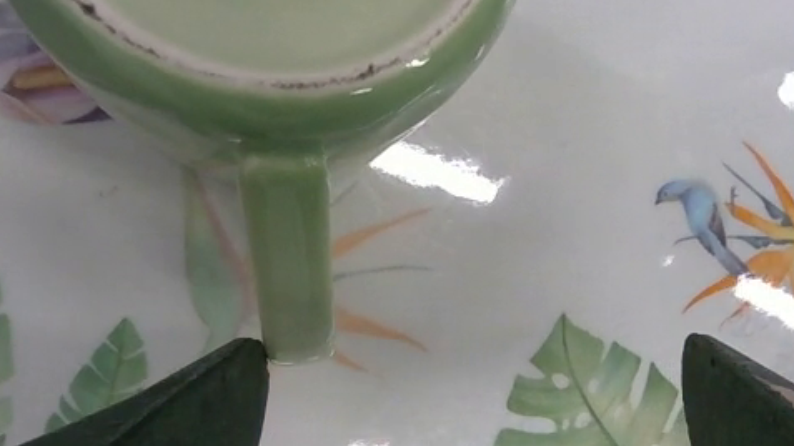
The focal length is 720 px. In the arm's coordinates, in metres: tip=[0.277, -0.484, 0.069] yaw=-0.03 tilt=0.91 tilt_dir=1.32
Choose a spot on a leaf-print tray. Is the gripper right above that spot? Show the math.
Leaf-print tray: at (691, 168)
Spot straight below the gripper: (425, 330)
Offset right in the image ≈ 0.083 m
Offset up in the image ≈ 0.046 m
Image right, in the arm's axes = (cos(yaw), sin(yaw)) = (cos(-0.03), sin(-0.03)) = (1.000, -0.030)
Image up, in the arm's axes = (-sin(yaw), cos(yaw)) = (0.030, 1.000)
Move = offset right * image right + offset up * image up = 0.083 * (1.000, -0.030) + 0.046 * (0.030, 1.000) = (0.084, 0.044) m
Goal = tip + move = (0.277, -0.484) + (0.084, 0.044) = (0.361, -0.440) m
Distance to move = sqrt(0.084^2 + 0.044^2) = 0.095 m
Lined up (within 0.02 m)? 0.095 >= 0.02, so no
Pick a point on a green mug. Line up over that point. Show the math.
Green mug: at (265, 0)
Spot straight below the gripper: (425, 330)
Offset right in the image ≈ -0.040 m
Offset up in the image ≈ 0.054 m
Image right, in the arm's axes = (cos(yaw), sin(yaw)) = (cos(-0.03), sin(-0.03)) = (1.000, -0.030)
Image up, in the arm's axes = (-sin(yaw), cos(yaw)) = (0.030, 1.000)
Move = offset right * image right + offset up * image up = -0.040 * (1.000, -0.030) + 0.054 * (0.030, 1.000) = (-0.038, 0.055) m
Goal = tip + move = (0.277, -0.484) + (-0.038, 0.055) = (0.239, -0.429) m
Distance to move = sqrt((-0.038)^2 + 0.055^2) = 0.067 m
Lined up before the move (within 0.02 m)? 0.067 >= 0.02, so no
